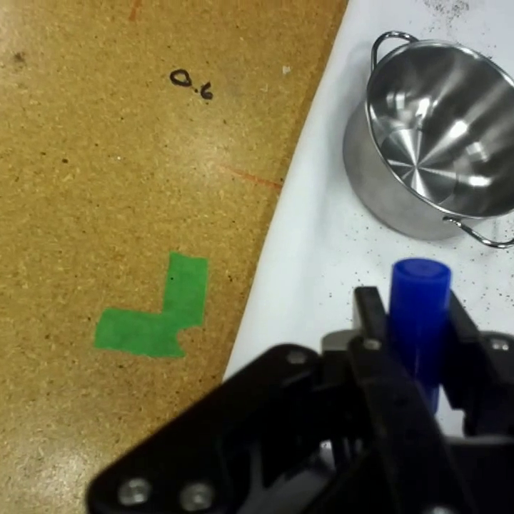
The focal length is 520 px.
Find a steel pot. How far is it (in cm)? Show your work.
Position in the image: (445, 141)
Opposite edges: (417, 238), (474, 52)
Apparent size = √((474 − 417)² + (238 − 52)²) = 195 px
True size ≈ 12.8 cm
Depth = focal length × true size / apparent size = 520 × 12.8 / 195 = 34.1 cm
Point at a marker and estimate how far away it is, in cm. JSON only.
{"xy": [419, 288], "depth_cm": 13.6}
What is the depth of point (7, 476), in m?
0.234
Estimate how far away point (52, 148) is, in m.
0.289
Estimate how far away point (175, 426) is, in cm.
9.6
